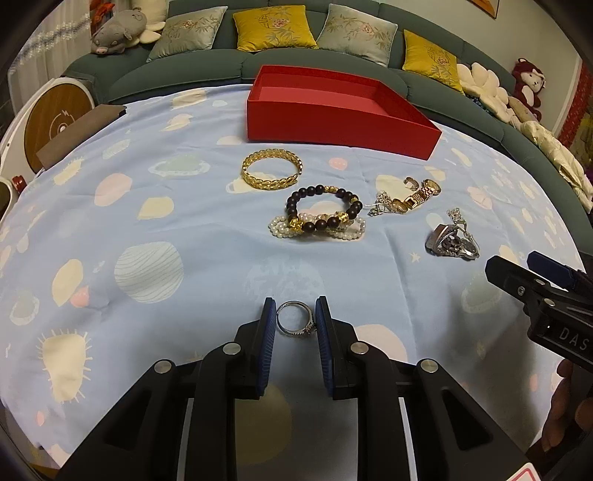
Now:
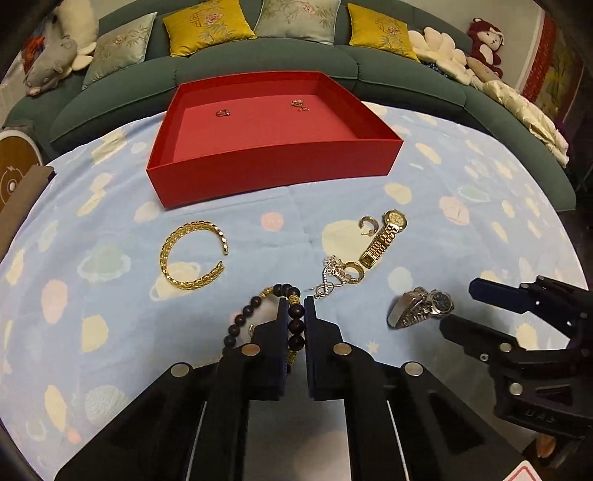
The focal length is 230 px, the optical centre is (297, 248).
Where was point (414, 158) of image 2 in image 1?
[449, 156]
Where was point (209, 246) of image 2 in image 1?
[285, 167]
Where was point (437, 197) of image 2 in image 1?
[466, 185]
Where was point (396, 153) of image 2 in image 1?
[434, 143]
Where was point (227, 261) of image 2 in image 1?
[300, 178]
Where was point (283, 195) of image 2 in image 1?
[347, 150]
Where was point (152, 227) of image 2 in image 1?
[235, 149]
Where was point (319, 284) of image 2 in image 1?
[373, 208]
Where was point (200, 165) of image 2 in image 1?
[290, 109]
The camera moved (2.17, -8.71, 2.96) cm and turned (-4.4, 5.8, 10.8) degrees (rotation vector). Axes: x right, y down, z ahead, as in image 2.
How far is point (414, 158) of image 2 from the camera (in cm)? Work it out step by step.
In image 1: (449, 156)
Lens distortion: too large to triangulate
Depth by eye ≈ 26.7 cm
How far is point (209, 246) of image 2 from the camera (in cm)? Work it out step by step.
In image 1: (285, 167)
Lens distortion: small
Corrected for the turn = (285, 167) rotated by (4.4, -5.8, -10.8) degrees = (243, 151)
Shift in y = 151 - 246 = -95 px
Pixels from centre = 151 - 248 = -97 px
Depth = (focal length × move down - pixels from centre × move ahead) / shift = (230 × (-8.71) - (-97) × 2.96) / (-95) = (-2003.3 - (-287.12)) / (-95) = -1716.18 / (-95) = 18.1 cm
